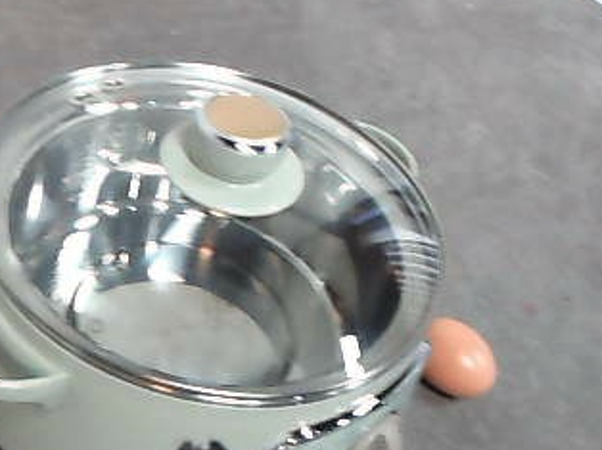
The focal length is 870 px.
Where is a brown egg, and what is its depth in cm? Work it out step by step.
Pixel: (461, 370)
Edges: (460, 322), (460, 395)
Span in the image = 395 - 322 = 73 px
Actual span ~ 4.6 cm
Distance from the camera = focal length * actual span / span in the image = 870 * 4.6 / 73 = 54.8 cm
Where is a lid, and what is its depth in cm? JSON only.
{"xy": [154, 236], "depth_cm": 54.1}
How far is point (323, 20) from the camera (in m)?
0.86
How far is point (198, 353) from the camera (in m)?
0.52
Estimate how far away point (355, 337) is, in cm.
48.6
